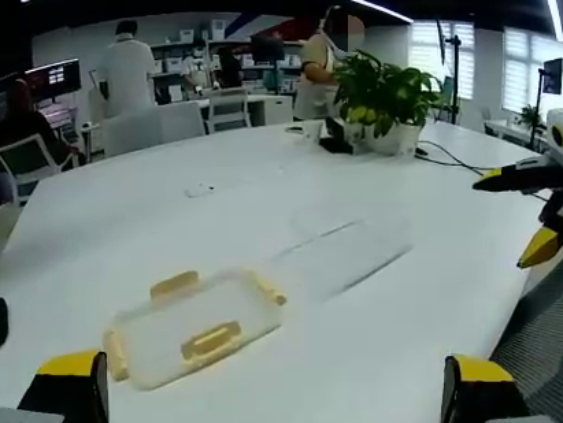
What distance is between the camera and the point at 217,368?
0.236 meters

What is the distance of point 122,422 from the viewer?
0.171 m

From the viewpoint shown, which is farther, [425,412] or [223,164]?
[223,164]

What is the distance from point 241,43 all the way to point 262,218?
20.260ft

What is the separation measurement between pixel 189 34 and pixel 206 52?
0.669 meters

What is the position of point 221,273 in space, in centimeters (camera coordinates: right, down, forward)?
(-7.8, 8.0, 36.5)

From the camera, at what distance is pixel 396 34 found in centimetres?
537.9

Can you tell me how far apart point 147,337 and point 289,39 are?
6829 millimetres

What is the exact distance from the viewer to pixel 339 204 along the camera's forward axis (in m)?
0.545

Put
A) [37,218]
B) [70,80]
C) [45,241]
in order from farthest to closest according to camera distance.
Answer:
[70,80], [37,218], [45,241]

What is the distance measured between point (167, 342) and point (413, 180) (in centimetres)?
64.6

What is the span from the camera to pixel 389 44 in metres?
5.602

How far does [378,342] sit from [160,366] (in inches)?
8.51

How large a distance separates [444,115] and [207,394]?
2677 mm

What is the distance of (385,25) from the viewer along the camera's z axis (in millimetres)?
5576

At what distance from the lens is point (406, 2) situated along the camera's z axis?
14.501ft

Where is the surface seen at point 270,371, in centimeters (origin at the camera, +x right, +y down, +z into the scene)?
(-1.0, 14.5, 23.5)

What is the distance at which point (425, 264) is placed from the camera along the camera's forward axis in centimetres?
37.1

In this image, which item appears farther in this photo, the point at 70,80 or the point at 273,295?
the point at 70,80

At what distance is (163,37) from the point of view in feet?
15.783

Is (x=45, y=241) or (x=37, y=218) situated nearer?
(x=45, y=241)

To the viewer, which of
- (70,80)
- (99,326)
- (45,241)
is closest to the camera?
(99,326)

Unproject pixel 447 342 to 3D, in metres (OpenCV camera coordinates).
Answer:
(0.176, 0.137, 0.247)
